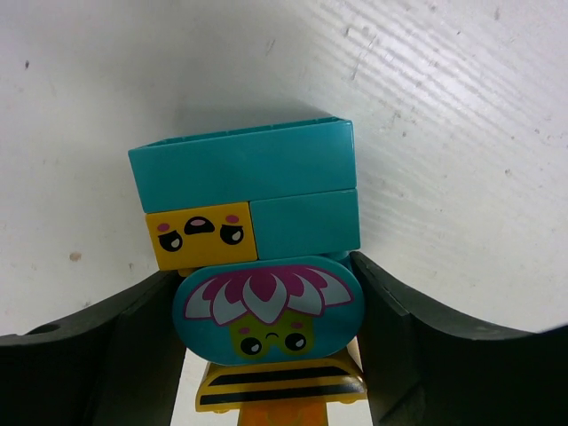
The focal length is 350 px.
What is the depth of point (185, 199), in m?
0.10
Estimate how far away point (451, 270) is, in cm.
15.7
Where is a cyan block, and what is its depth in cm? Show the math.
Position in the image: (314, 224)
Edge pixels: (255, 231), (358, 218)
Size in the image = sqrt((358 - 255)**2 + (231 - 218)**2) = 104 px
True size ~ 3.1 cm
Distance from the camera = focal length * true size / size in the image = 350 * 3.1 / 104 = 10.4 cm
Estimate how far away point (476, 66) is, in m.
0.12
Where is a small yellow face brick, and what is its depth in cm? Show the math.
Position in the image: (209, 235)
Edge pixels: (151, 243), (252, 230)
Size in the image = sqrt((252 - 151)**2 + (243 - 230)**2) = 102 px
True size ~ 3.2 cm
Distance from the camera = focal length * true size / size in the image = 350 * 3.2 / 102 = 11.0 cm
